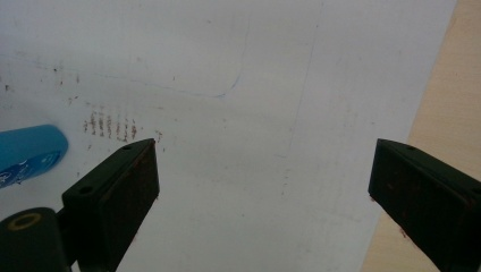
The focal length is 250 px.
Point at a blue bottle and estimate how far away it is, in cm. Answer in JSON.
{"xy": [34, 145], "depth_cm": 29.1}
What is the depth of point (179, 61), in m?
0.287
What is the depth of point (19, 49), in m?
0.310
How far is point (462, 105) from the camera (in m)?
0.264
